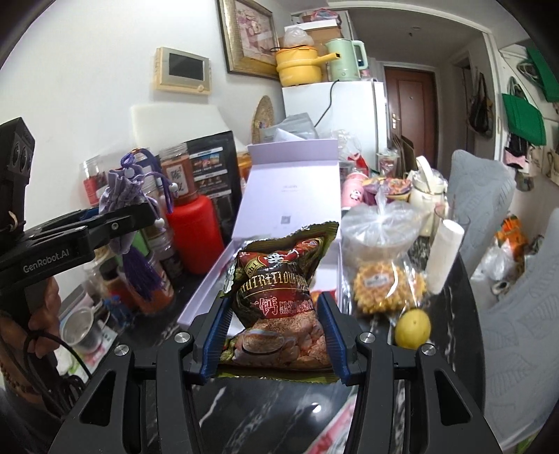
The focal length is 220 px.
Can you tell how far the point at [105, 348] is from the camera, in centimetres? About 27 centimetres from the camera.
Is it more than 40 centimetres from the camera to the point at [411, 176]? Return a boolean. true
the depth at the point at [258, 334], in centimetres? Roughly 8 centimetres from the viewpoint.
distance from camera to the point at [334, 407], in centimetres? I'd estimate 19 centimetres.
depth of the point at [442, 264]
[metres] It's about 0.28 metres away.
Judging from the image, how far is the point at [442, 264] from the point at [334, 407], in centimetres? It comes to 28 centimetres.
